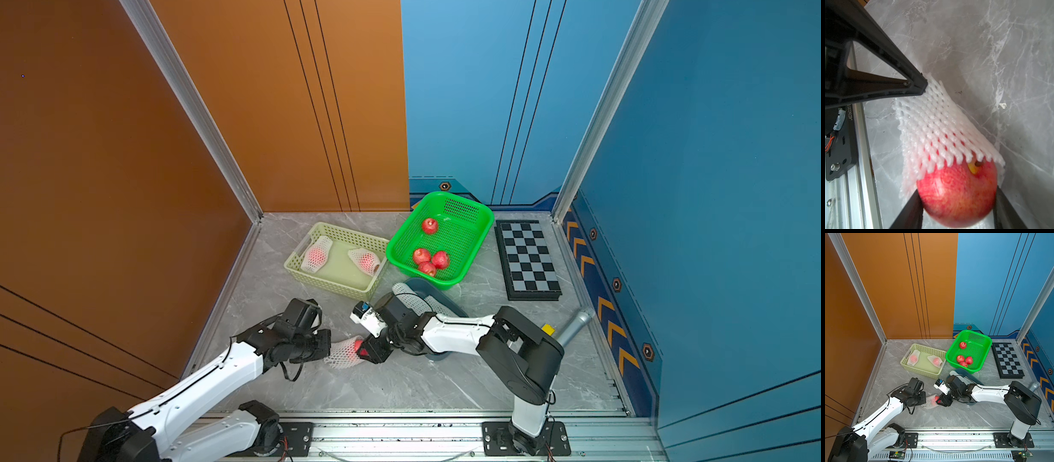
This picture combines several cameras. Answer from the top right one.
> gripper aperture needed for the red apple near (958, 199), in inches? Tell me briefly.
The true width of the red apple near (958, 199) is 1.9 inches.
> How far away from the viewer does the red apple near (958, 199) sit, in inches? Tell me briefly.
The distance from the camera to the red apple near (958, 199) is 3.1 inches.
